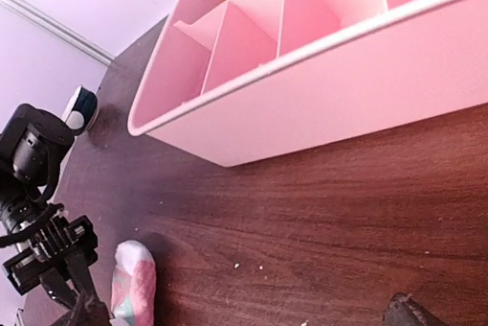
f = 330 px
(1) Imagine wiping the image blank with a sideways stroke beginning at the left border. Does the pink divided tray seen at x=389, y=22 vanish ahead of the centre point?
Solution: No.
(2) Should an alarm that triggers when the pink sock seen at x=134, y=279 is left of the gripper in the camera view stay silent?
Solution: No.
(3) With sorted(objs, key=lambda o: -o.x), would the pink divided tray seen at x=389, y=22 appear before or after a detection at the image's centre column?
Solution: Before.
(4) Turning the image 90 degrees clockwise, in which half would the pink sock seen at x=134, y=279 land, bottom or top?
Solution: Top.
